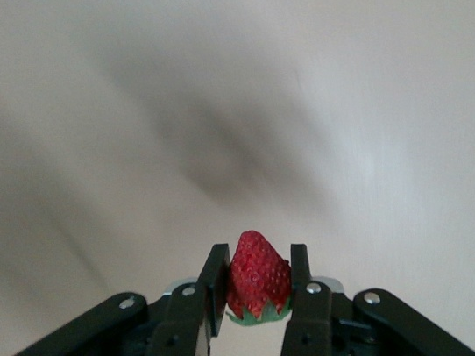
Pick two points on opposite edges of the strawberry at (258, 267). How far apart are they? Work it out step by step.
Actual size ≈ 3.7 cm
Endpoints: (258, 232), (258, 323)
Size in the image = 323 - 232 = 91 px
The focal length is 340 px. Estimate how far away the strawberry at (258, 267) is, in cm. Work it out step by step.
Distance = focal length · actual size / size in the image = 340 · 3.7 / 91 = 13.8 cm
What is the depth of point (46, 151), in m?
0.245
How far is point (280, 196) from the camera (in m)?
0.244
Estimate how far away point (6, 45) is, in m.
0.240
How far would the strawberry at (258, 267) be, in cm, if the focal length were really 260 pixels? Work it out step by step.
Distance = focal length · actual size / size in the image = 260 · 3.7 / 91 = 10.6 cm
